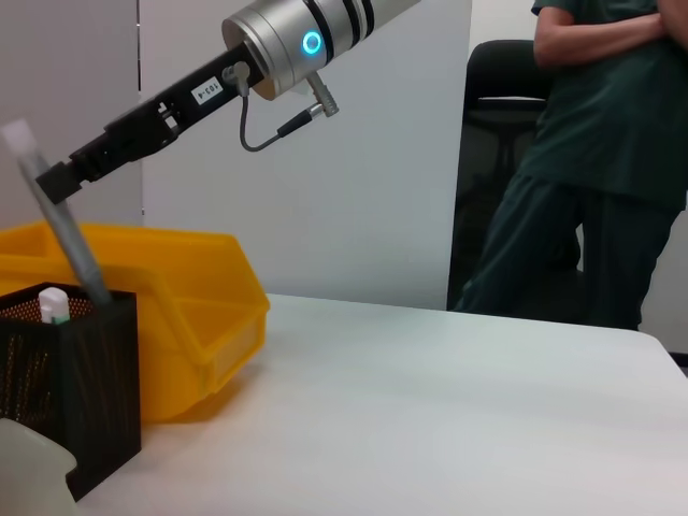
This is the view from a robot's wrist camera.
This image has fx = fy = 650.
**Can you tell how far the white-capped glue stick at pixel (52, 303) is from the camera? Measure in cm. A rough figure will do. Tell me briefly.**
I'd estimate 36 cm.

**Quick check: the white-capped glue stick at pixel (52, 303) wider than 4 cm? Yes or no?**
no

